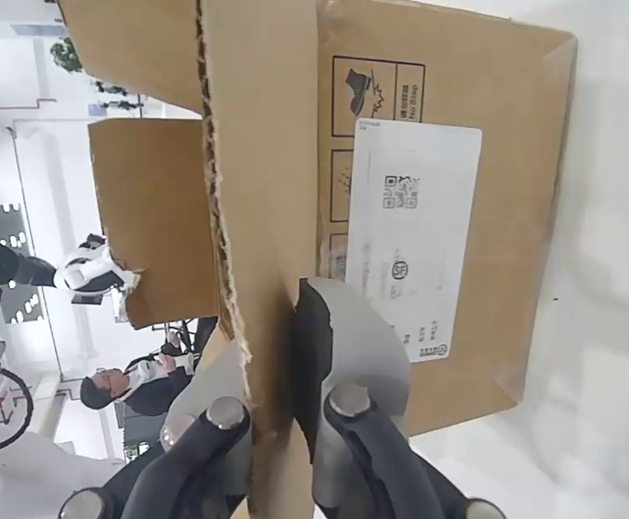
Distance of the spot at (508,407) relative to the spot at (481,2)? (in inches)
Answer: Somewhere around 11 inches.
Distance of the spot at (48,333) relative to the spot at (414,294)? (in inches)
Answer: Somewhere around 368 inches.
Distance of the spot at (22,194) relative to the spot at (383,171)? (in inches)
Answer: Somewhere around 374 inches.
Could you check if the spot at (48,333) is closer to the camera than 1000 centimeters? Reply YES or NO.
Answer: YES
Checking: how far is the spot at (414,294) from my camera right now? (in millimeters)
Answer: 229 millimeters from the camera.
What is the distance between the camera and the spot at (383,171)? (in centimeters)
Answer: I'd say 21 centimeters.
